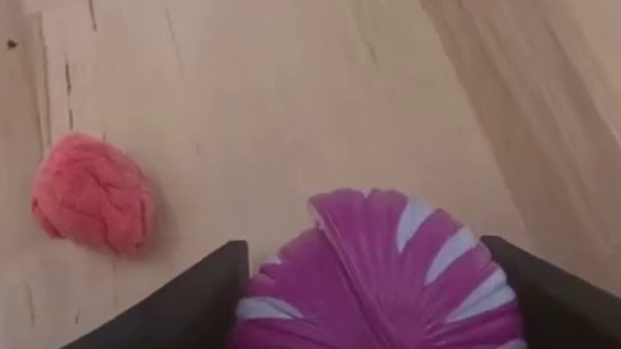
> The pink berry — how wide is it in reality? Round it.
3cm.
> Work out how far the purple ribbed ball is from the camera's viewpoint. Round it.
8cm.
